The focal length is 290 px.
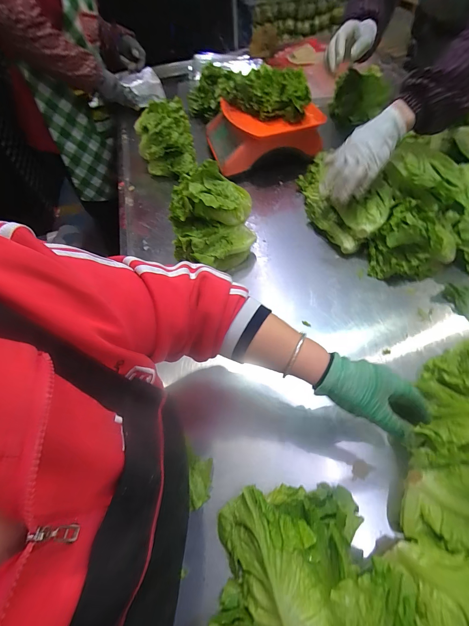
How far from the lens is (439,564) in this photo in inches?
12.13

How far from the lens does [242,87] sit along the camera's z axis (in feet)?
2.49

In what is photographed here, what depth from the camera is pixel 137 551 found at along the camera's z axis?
222 mm

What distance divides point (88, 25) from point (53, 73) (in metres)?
0.23

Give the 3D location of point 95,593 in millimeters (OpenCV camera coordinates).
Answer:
(-95, 191, 196)

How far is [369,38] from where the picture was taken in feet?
2.08

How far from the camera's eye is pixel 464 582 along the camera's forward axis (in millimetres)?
291

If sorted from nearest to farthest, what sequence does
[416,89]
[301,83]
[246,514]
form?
[246,514]
[416,89]
[301,83]

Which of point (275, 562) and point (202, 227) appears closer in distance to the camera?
point (275, 562)

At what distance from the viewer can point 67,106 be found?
1006 mm

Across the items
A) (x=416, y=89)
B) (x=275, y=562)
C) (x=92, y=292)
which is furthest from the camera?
(x=416, y=89)

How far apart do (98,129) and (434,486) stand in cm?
140.5

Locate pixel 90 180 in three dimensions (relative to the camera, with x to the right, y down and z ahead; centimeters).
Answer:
(-58.7, -54.1, 116.9)

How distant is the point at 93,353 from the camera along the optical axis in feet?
0.72

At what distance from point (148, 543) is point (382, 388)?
26.9 centimetres

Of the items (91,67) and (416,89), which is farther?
(91,67)

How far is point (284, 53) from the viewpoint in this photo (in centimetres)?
129.0

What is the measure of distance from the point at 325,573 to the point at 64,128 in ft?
4.57

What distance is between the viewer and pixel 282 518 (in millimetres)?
352

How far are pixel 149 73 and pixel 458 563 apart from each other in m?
1.48

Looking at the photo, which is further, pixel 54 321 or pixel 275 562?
pixel 275 562

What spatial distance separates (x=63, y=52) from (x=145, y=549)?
3.773ft

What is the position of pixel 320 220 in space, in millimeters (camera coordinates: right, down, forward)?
(204, -218, 679)
